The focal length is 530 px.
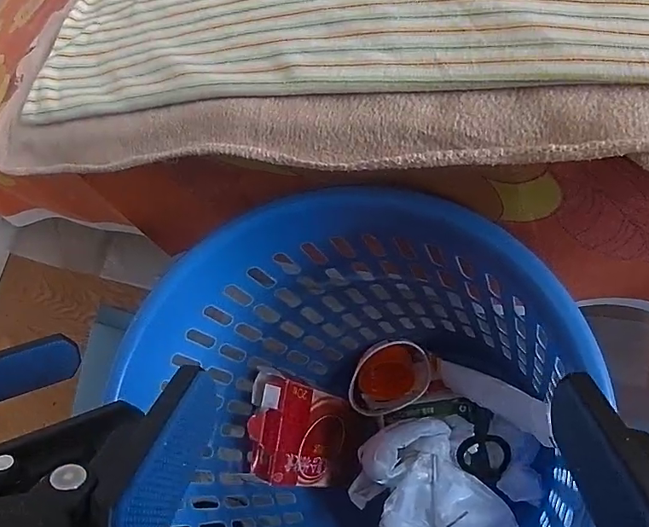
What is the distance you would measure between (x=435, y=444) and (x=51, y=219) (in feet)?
2.379

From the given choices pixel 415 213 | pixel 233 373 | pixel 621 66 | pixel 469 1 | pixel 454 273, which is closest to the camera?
pixel 621 66

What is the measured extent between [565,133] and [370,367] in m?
0.301

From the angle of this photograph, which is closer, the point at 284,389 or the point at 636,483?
the point at 636,483

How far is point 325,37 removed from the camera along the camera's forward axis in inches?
8.44

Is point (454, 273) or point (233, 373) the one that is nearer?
point (454, 273)

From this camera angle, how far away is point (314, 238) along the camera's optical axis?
282mm

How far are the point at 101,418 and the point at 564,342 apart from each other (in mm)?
168

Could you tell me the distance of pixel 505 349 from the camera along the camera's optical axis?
0.354 meters

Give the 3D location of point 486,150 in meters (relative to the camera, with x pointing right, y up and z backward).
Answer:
(0.056, 0.039, -0.173)

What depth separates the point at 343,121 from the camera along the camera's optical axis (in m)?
0.199

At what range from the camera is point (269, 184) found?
0.945 feet

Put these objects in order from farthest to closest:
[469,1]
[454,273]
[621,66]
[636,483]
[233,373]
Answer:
[233,373]
[454,273]
[469,1]
[621,66]
[636,483]

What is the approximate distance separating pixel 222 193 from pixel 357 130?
0.135 meters

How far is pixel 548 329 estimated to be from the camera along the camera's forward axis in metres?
0.203

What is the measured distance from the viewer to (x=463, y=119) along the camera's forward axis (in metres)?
0.177

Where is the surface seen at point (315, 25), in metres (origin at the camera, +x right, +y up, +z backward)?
(-0.006, 0.107, -0.219)

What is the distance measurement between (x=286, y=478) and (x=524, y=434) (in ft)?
0.580

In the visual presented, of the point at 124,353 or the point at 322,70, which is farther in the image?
the point at 124,353

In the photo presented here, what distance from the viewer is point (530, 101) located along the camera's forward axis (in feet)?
0.548

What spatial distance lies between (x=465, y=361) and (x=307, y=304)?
14.1 centimetres

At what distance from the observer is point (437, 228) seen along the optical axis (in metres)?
0.229

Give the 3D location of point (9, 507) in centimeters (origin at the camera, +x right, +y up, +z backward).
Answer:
(-5.7, -4.4, -7.3)
